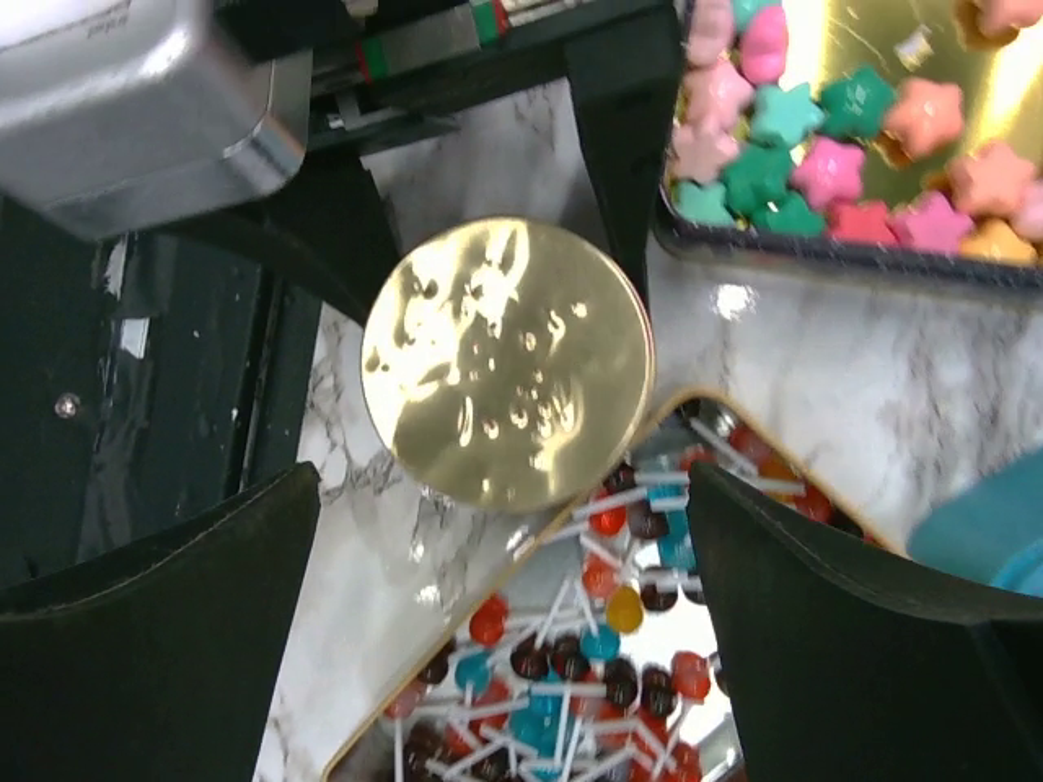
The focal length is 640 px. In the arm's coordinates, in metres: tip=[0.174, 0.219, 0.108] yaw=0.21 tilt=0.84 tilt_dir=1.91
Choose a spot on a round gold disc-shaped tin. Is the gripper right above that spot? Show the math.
Round gold disc-shaped tin: at (509, 365)
Spot straight below the gripper: (518, 460)
Gap right in the picture ≈ -0.002 m
Gap up in the picture ≈ 0.027 m
Picture right, in the arm's axes = (cos(yaw), sin(yaw)) = (cos(0.21), sin(0.21)) = (0.978, 0.208)
Picture up, in the arm's axes = (-sin(yaw), cos(yaw)) = (-0.208, 0.978)
Move = gap right × picture right + gap up × picture up = -0.002 × (0.978, 0.208) + 0.027 × (-0.208, 0.978) = (-0.008, 0.026) m
Goal = tip + move = (0.174, 0.219) + (-0.008, 0.026) = (0.166, 0.245) m
Distance to move = √((-0.008)² + 0.026²) = 0.027 m
Lined up (within 0.02 m)? 0.027 ≥ 0.02, so no
